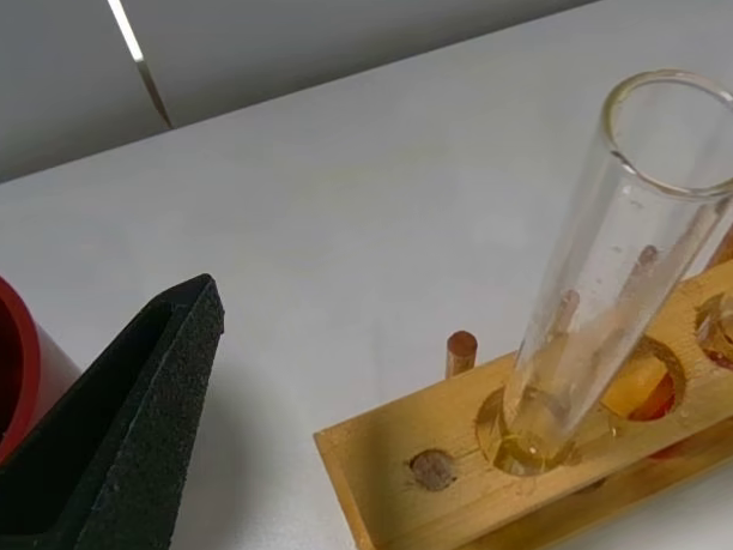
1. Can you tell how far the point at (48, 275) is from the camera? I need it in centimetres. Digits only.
30.8
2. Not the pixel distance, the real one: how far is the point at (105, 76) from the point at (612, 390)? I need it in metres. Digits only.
0.239
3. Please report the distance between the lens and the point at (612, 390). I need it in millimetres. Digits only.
178
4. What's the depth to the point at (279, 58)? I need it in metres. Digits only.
0.344
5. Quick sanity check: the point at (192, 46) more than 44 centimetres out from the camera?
no
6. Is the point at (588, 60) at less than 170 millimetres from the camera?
no
